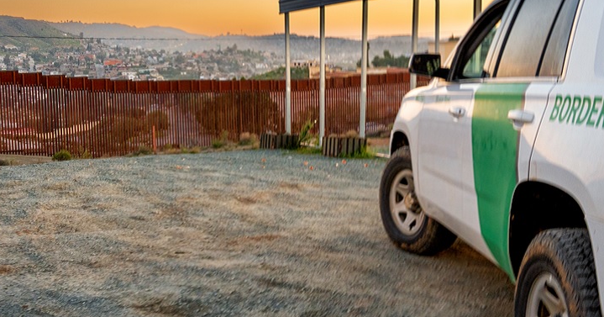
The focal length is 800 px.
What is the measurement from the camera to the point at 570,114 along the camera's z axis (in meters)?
3.29

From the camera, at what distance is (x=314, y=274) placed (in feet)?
20.1

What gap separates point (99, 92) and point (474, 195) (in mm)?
27402

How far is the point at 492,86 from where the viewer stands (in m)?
4.35

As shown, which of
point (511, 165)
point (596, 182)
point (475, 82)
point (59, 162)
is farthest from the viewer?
point (59, 162)

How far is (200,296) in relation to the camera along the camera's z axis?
18.3 feet

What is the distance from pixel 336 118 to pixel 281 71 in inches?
829

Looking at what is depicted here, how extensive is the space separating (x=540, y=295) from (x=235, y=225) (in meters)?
5.03

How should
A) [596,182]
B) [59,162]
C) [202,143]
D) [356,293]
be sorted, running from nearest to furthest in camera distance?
[596,182] < [356,293] < [59,162] < [202,143]

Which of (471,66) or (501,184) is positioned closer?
(501,184)

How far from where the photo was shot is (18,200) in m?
9.70

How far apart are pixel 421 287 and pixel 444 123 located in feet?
4.24

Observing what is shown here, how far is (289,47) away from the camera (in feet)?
58.9

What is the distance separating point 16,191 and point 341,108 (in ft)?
60.9

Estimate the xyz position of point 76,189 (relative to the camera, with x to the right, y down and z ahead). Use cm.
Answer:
(-293, 40, 1052)

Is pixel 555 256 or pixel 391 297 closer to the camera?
pixel 555 256

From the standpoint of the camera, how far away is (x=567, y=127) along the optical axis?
328 cm

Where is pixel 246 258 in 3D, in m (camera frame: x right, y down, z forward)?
(-0.46, 0.83, 6.71)

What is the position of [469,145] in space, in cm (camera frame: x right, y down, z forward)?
(95, -8, 455)

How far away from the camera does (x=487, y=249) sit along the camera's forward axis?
435cm

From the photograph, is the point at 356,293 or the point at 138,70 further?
the point at 138,70

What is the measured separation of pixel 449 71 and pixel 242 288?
6.92 feet

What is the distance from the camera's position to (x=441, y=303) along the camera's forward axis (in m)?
5.33
